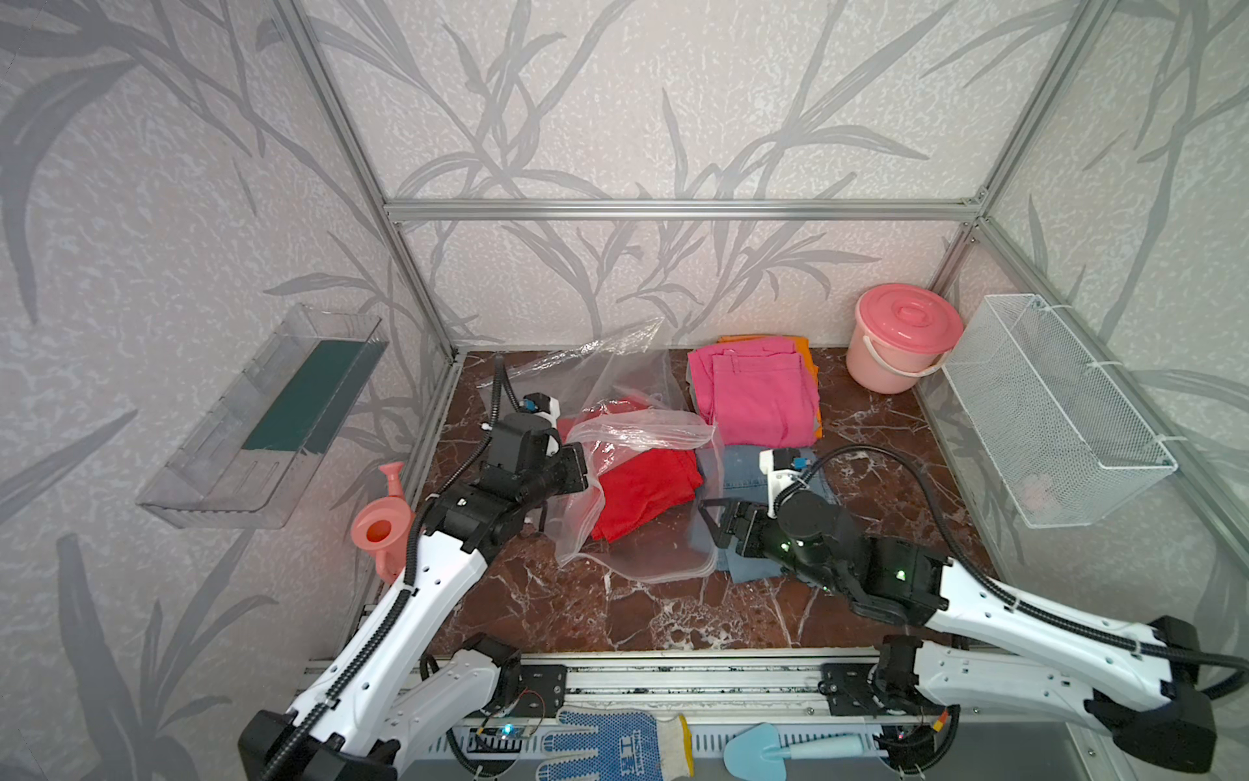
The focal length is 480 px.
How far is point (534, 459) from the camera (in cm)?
56.7
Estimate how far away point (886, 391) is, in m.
1.127
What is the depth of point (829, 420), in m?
1.091
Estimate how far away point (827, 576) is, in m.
0.529
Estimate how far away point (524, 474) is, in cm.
56.6
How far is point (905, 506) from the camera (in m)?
0.958
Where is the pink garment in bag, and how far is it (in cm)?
(753, 392), 102.5 cm
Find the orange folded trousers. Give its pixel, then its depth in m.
(807, 358), 1.157 m
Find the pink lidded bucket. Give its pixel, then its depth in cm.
(883, 356), 102.3 cm
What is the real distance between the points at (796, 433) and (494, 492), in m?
0.653
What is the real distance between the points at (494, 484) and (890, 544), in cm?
44.8
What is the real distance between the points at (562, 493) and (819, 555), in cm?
34.9
